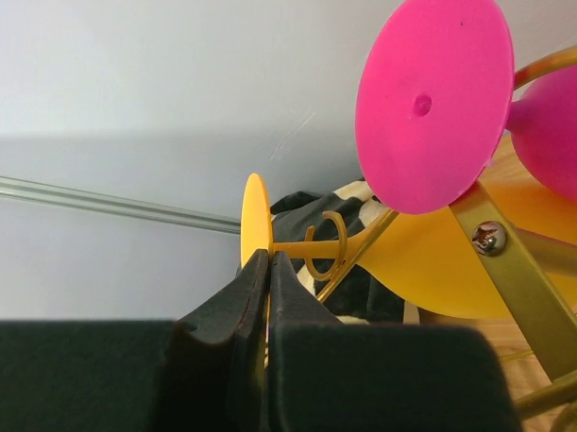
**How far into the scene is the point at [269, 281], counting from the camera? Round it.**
11 cm

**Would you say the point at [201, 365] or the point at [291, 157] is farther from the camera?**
the point at [291, 157]

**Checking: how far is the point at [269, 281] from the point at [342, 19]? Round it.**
29 cm

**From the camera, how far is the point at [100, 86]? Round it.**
42 cm

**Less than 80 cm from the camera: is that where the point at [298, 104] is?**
yep

